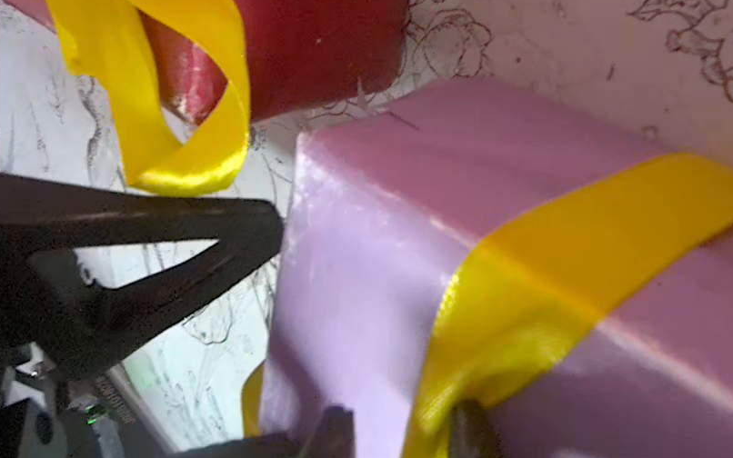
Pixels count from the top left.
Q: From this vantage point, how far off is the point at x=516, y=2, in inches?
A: Approximately 6.2 inches
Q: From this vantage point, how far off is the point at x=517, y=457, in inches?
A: Approximately 3.8 inches
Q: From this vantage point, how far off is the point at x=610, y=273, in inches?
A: Approximately 3.6 inches
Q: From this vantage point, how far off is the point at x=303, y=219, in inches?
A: Approximately 4.6 inches
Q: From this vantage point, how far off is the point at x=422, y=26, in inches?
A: Approximately 7.2 inches
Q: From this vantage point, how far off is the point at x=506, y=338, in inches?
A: Approximately 3.6 inches
